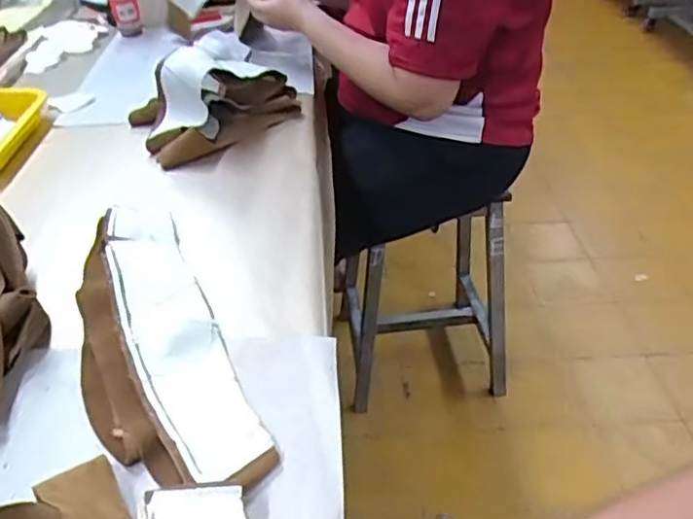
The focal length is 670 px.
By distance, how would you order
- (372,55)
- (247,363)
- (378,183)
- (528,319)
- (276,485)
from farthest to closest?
1. (528,319)
2. (378,183)
3. (372,55)
4. (247,363)
5. (276,485)

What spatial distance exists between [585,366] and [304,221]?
101.7 cm

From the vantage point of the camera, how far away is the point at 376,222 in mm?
1152

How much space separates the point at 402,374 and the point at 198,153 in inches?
32.24

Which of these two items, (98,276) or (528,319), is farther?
(528,319)

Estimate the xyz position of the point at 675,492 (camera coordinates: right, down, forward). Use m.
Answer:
(0.168, 0.119, 0.342)

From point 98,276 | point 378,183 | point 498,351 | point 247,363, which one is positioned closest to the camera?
point 247,363

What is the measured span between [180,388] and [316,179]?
0.412 meters

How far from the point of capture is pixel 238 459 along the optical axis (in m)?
0.512

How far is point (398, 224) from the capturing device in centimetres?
115.7

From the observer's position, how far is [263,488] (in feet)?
1.658

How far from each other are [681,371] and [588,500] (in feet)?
1.423

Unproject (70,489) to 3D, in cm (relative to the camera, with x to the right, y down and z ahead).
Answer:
(-19.6, 16.4, 47.5)

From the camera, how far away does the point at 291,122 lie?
99.0cm

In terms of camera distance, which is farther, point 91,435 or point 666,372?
point 666,372

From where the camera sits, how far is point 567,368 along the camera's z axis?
1572 mm

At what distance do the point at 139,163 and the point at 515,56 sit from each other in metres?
0.573

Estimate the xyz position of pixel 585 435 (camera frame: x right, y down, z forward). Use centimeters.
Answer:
(50.9, 37.6, 142.3)

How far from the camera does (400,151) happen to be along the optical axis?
108.0cm

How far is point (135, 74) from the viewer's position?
1.152 metres

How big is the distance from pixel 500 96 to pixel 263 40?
1.538ft

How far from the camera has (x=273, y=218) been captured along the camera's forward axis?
805 mm

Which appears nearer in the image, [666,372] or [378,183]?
[378,183]
